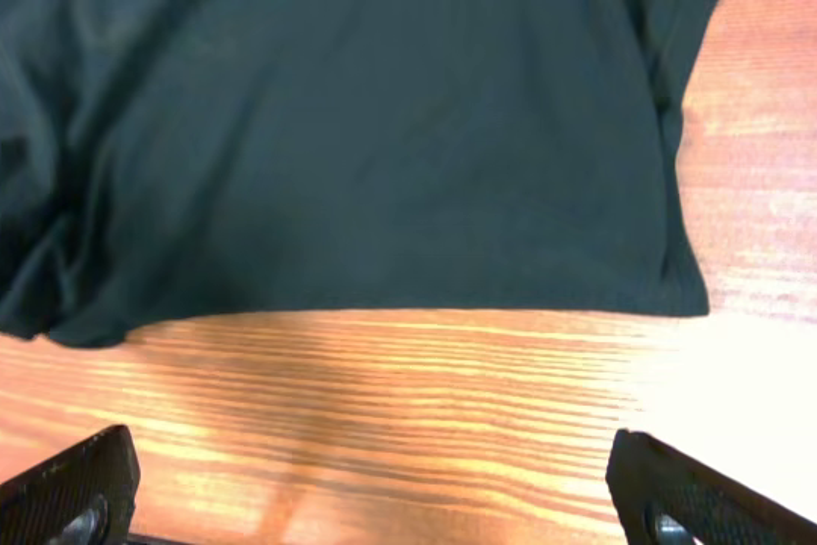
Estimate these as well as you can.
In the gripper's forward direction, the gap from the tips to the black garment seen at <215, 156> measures 11 in.
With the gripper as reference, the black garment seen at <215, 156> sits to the left.
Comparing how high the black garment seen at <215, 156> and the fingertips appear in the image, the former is higher.
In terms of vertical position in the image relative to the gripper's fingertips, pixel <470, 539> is further down.
